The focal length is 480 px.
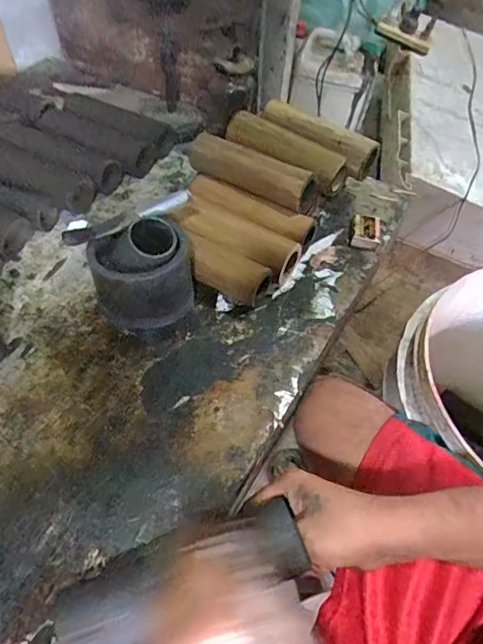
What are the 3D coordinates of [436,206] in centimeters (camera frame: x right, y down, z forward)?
(39.5, -23.5, 97.7)

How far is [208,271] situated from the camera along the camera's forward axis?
570 millimetres

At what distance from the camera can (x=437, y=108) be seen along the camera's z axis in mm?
1010

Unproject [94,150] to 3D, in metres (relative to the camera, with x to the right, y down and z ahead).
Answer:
(-0.214, -0.249, 0.699)

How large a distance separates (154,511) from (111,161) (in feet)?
1.632

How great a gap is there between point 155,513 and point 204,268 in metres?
0.277

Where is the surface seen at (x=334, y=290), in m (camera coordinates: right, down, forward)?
(0.118, -0.040, 0.607)

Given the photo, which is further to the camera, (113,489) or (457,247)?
(457,247)

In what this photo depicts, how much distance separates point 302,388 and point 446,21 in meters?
0.950

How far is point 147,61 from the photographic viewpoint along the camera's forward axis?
2.596 feet

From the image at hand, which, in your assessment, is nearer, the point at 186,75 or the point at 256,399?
the point at 256,399

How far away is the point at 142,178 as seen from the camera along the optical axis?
0.719m

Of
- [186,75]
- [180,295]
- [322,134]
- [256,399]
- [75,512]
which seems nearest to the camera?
[75,512]

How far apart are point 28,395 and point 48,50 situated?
2.311 ft

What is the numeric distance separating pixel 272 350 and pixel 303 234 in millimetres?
160

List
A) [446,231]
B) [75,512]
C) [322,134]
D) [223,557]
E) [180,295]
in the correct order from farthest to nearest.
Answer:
[446,231], [322,134], [180,295], [75,512], [223,557]

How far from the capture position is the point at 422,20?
0.971 m

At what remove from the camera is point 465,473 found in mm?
488

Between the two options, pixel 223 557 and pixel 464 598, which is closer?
pixel 223 557

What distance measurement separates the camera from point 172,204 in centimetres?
51.0

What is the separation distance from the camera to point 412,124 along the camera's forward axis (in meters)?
0.973

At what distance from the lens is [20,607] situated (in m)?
0.373

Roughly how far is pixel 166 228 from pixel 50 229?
0.226m
